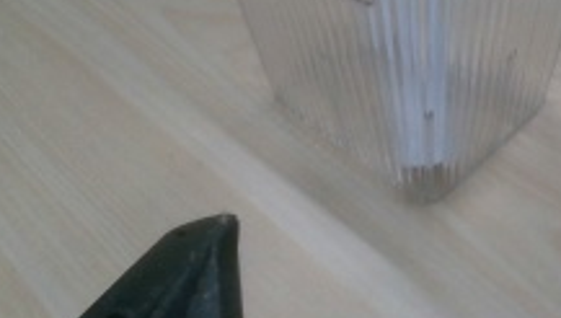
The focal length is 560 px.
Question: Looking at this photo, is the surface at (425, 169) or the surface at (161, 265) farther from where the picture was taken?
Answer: Farther: the surface at (425, 169)

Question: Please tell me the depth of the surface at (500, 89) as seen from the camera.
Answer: 7.6 inches.

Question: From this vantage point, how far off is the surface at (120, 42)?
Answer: 12.7 inches, roughly.

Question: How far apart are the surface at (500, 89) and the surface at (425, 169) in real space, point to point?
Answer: approx 1.5 inches

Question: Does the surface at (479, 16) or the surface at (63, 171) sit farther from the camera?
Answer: The surface at (63, 171) is farther.

